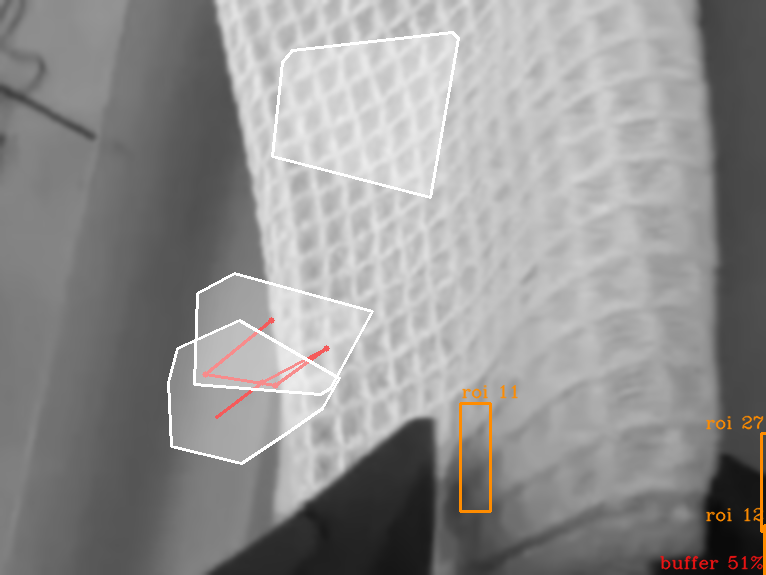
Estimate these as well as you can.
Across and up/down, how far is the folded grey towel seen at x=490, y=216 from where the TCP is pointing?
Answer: 0.7 cm to the left, 3.4 cm up
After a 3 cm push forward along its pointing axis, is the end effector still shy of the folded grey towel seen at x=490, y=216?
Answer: No
